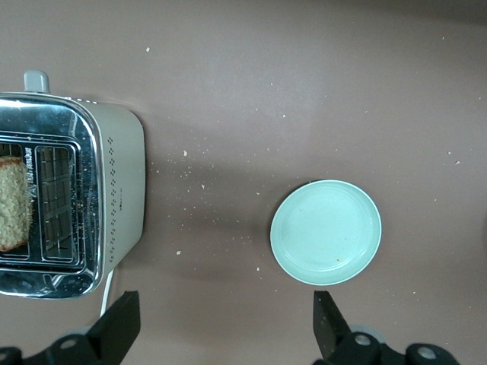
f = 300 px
(1) In a straight line, how far is the mint-green plate at column 327, row 227 from the fingertips? Give it in cm. Roughly is fine.
Solution: 41 centimeters
(2) Does the end effector have to travel left to line up with the toaster at column 80, row 150? True or false?
Solution: true
